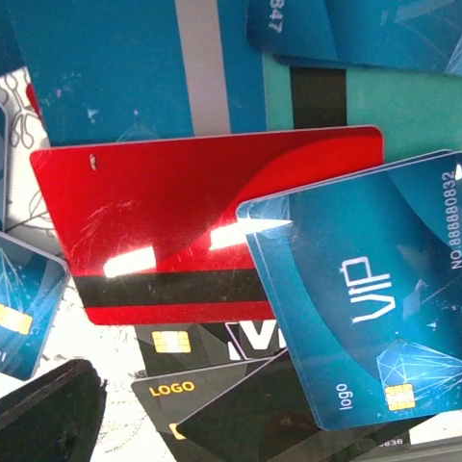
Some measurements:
**Claim one: the blue VIP card at 459,38 sits left of the blue credit card at 363,241. Claim two: the blue VIP card at 459,38 sits right of the blue credit card at 363,241. Which claim is false, the first claim or the second claim?**
The first claim

**Using pixel coordinates with the origin at the top-left corner, does the blue VIP card at 459,38 have a larger x value than the blue credit card at 363,241?**
Yes

